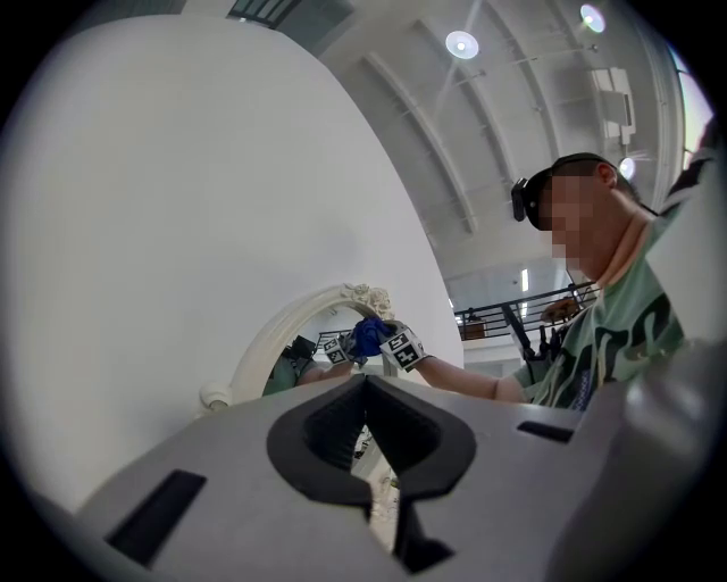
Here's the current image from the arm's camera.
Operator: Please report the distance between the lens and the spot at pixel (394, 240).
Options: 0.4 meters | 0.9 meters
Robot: 0.9 meters
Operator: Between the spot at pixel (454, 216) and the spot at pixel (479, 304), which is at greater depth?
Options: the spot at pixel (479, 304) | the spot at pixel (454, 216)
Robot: the spot at pixel (479, 304)
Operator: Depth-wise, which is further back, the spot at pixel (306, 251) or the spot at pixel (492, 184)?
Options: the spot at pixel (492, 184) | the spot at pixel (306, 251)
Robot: the spot at pixel (492, 184)
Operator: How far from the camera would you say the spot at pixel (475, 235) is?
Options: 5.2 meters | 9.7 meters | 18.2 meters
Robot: 5.2 meters
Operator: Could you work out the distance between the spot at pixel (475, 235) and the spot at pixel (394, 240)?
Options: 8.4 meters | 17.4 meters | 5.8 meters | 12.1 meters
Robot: 5.8 meters
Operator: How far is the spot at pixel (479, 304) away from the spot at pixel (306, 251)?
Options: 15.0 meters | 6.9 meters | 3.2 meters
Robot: 6.9 meters
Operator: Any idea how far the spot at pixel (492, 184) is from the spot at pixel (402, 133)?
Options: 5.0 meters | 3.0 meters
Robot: 3.0 meters
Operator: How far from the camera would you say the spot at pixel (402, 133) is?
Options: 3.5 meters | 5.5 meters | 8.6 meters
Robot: 3.5 meters
